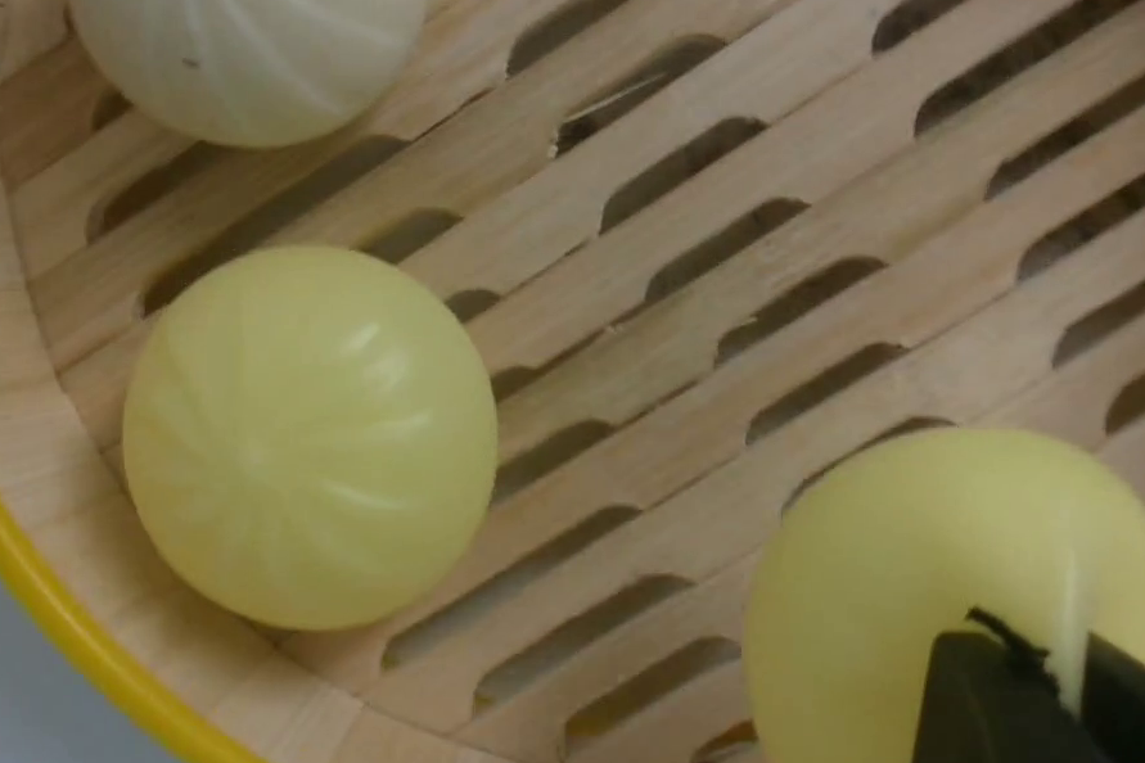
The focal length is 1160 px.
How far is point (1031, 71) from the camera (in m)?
0.182
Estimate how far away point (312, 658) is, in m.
0.194
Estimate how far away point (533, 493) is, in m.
0.190
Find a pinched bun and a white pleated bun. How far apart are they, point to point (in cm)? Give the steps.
Pinched bun: at (929, 547), depth ≈ 11.9 cm
White pleated bun: at (247, 34), depth ≈ 15.3 cm
Gap in the image plane ≈ 10.2 cm
Depth gap = 15.3 - 11.9 = 3.4 cm
Distance = sqrt(gap in the image plane^2 + depth gap^2) = sqrt(10.2^2 + 3.4^2) = 10.8 cm
